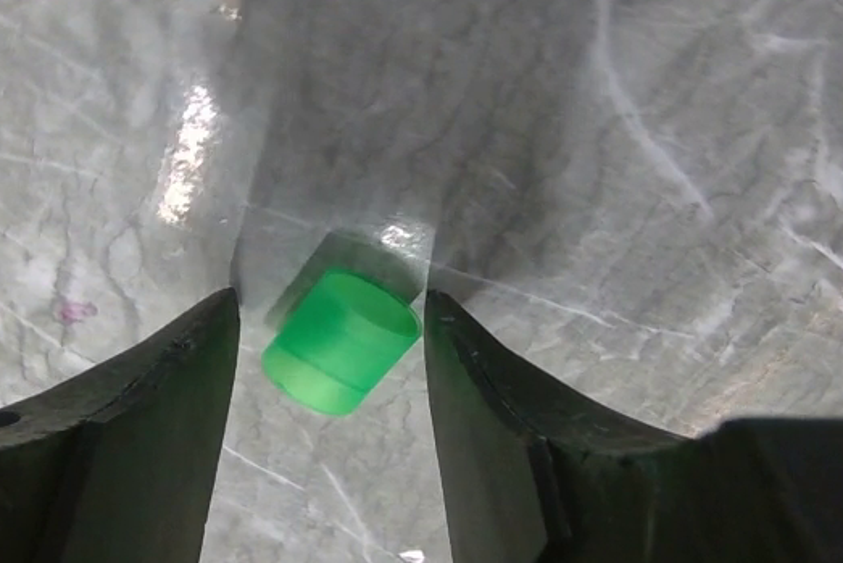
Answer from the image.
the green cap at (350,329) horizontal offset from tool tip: 0.5 cm right
